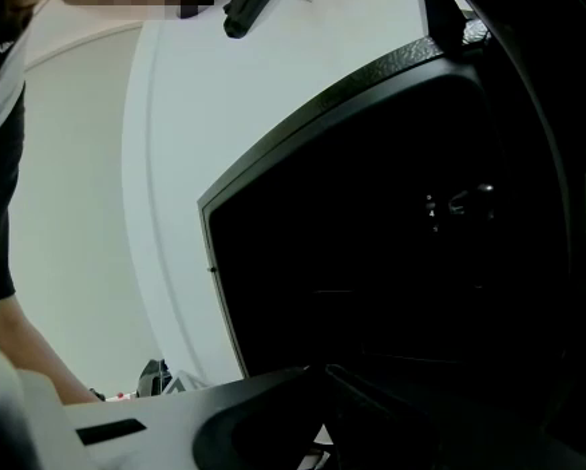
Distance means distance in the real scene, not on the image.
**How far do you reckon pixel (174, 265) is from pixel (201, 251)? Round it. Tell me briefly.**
Estimated: 10 cm.

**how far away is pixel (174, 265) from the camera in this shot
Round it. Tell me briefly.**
Pixel (174, 265) sits about 62 cm away.

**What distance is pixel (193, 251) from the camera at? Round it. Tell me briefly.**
The depth is 64 cm.

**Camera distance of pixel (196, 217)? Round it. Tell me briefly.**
66 cm from the camera.

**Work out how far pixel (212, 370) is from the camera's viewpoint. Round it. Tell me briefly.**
59 cm or so.

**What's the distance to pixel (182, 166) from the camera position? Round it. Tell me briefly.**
About 67 cm.

